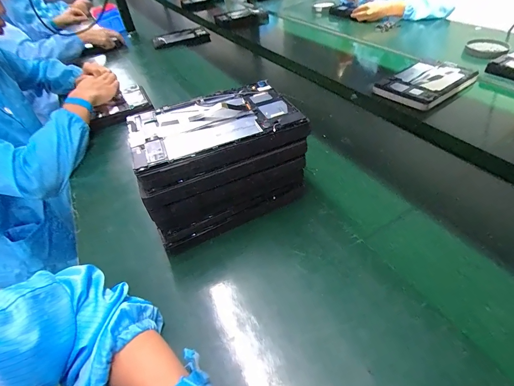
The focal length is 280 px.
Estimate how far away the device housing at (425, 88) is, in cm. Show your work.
Edge pixels: (373, 92), (478, 72)
Physical size ≈ 28.8 cm
Size in pixels = √((478 − 373)² + (92 − 72)²) = 107 px
Distance from the camera = focal length × physical size / size in pixels = 280 × 28.8 / 107 = 75.4 cm
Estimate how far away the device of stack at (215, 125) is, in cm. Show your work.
Edge pixels: (134, 175), (303, 114)
Physical size ≈ 27.4 cm
Size in pixels = √((303 − 134)² + (175 − 114)²) = 180 px
Distance from the camera = focal length × physical size / size in pixels = 280 × 27.4 / 180 = 42.6 cm
